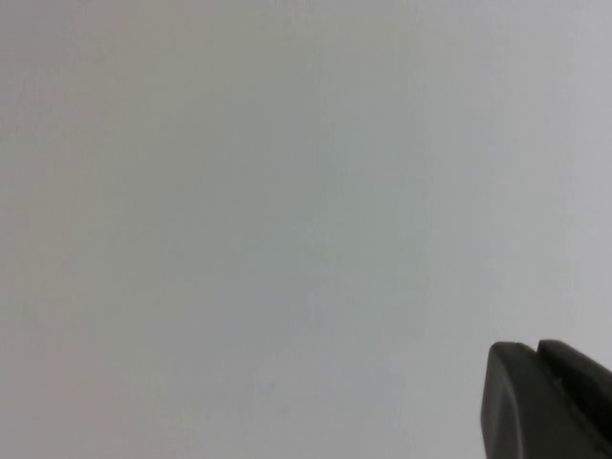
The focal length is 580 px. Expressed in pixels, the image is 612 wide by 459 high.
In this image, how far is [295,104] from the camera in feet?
1.369

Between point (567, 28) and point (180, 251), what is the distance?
320 millimetres

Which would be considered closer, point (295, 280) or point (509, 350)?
point (509, 350)

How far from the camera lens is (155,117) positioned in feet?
1.394

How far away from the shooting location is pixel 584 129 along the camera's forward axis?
413 mm

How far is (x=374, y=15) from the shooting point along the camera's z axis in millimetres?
405

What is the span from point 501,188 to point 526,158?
1.08 inches

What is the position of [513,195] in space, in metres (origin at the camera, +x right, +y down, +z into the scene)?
(0.154, -0.030, 0.424)

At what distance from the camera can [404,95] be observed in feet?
1.359

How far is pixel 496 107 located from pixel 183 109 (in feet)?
0.739

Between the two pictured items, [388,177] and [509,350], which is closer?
[509,350]

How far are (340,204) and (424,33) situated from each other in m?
0.133

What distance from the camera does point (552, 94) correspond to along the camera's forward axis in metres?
0.410

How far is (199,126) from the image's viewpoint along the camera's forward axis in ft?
1.391

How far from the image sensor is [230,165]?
0.428 m

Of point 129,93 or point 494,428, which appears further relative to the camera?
point 129,93

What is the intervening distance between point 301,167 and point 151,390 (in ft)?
0.704

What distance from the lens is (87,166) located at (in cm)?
43.6

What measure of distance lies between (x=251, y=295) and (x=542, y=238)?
0.222m

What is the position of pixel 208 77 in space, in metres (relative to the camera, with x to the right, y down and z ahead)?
(-0.067, -0.115, 0.417)

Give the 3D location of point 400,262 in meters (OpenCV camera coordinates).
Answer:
(0.074, 0.019, 0.435)
